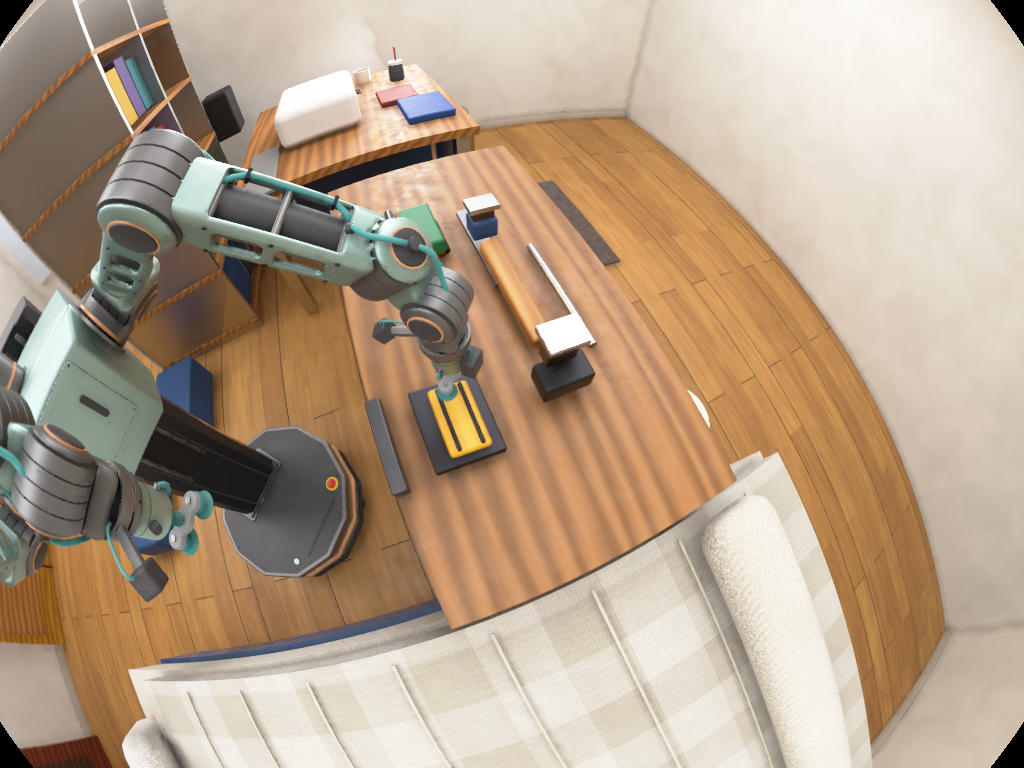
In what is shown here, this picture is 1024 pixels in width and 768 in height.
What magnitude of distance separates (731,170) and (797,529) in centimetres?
262.7

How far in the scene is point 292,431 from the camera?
3.888ft

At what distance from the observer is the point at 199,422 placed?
29.30 inches

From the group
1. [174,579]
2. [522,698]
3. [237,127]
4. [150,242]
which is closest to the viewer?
[150,242]

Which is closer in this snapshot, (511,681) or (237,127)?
(511,681)

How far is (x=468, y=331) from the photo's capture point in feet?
1.518

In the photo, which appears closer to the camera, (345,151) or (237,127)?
(345,151)

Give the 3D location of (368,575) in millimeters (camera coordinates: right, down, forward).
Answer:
(-550, 734, 1215)

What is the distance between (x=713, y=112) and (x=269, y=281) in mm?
3311

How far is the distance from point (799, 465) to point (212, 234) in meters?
2.177

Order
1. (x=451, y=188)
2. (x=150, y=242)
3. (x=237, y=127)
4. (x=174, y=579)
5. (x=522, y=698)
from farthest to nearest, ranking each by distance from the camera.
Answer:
(x=237, y=127), (x=174, y=579), (x=451, y=188), (x=522, y=698), (x=150, y=242)

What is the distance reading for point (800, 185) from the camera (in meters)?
1.655

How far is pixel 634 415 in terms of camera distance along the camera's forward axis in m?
0.679

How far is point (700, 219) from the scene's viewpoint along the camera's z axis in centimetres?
217.5

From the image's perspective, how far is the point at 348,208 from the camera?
0.979 feet

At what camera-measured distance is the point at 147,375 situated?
42.2cm

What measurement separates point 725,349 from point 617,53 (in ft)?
8.935

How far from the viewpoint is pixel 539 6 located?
5.504 ft

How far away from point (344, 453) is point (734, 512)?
4.580 feet

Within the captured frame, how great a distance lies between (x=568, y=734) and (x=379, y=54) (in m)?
3.327

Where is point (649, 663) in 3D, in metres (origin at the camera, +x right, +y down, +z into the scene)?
(0.291, 0.591, 0.588)

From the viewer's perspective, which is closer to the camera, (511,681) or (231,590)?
(511,681)

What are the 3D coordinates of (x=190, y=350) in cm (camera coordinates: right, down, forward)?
(-178.6, -18.6, 150.2)
